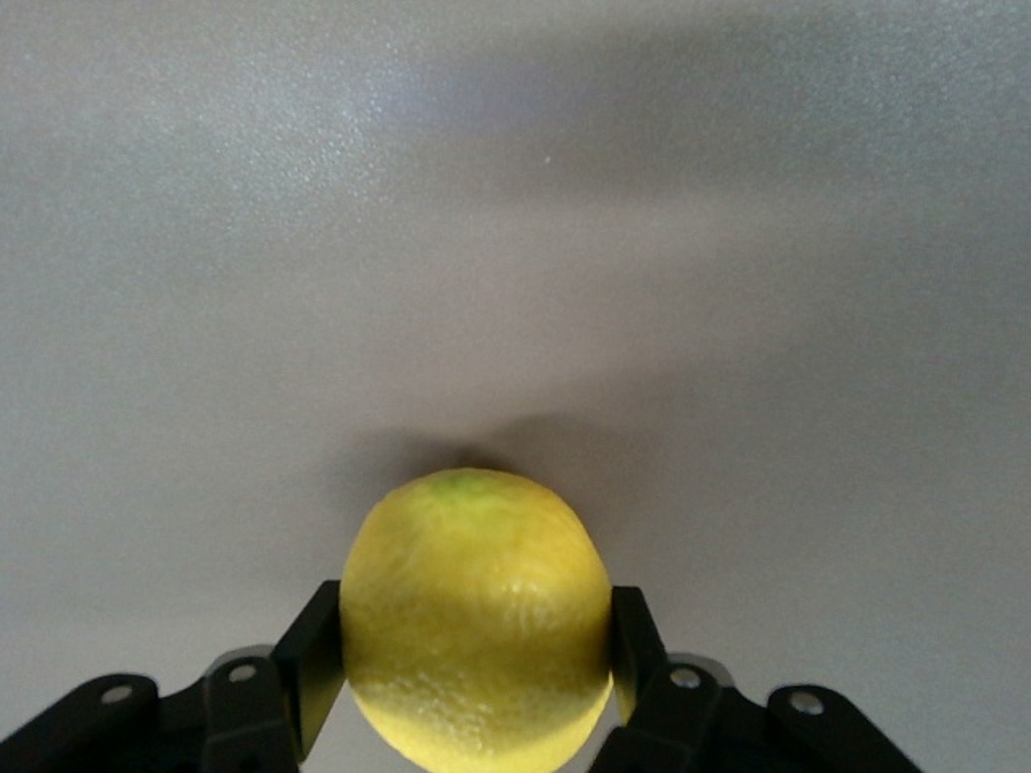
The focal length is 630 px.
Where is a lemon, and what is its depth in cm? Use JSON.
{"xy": [477, 591], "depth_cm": 12.7}
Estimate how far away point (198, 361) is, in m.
0.164
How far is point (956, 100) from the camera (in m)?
0.133
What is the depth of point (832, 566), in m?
0.182
